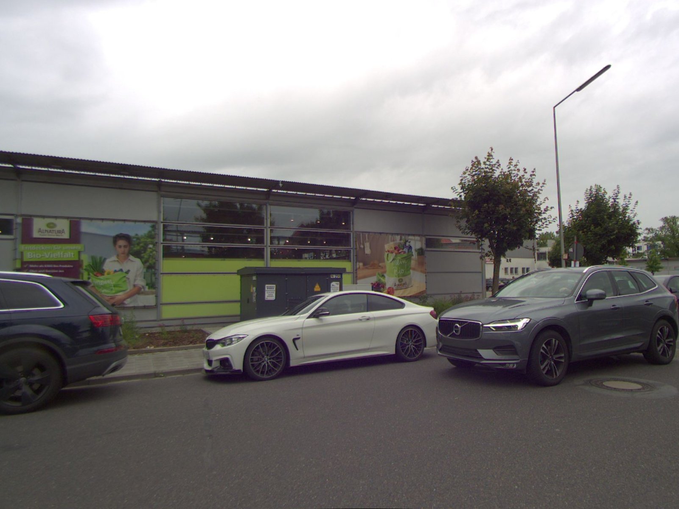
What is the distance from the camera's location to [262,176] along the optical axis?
49.2 ft

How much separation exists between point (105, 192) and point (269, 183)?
5317 mm

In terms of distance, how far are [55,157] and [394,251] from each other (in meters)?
12.5

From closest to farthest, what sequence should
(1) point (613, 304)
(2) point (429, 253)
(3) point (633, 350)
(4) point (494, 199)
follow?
(1) point (613, 304) < (3) point (633, 350) < (4) point (494, 199) < (2) point (429, 253)

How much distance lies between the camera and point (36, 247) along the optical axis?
43.5ft

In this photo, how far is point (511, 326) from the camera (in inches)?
218

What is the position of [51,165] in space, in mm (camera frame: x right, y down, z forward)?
(-8692, -2594, 13353)

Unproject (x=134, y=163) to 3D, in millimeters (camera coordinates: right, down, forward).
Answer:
(-6778, -2920, 14424)

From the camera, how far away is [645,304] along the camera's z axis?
661 centimetres

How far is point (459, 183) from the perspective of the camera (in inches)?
672

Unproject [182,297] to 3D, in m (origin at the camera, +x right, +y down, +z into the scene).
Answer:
(-5.45, 1.45, 14.99)

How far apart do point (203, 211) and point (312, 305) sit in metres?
13.4

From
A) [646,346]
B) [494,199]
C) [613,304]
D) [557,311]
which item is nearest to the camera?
[557,311]

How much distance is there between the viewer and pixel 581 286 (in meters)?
6.40

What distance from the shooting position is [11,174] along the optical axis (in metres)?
13.2

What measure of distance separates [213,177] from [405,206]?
8575 mm

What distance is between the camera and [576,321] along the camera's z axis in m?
5.72

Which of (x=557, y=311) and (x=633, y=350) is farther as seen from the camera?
(x=633, y=350)

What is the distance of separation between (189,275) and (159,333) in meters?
3.79

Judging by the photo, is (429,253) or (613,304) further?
(429,253)

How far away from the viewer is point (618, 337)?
6210 millimetres

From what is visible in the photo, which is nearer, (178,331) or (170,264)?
(178,331)

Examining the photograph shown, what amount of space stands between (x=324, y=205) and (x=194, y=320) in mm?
6584
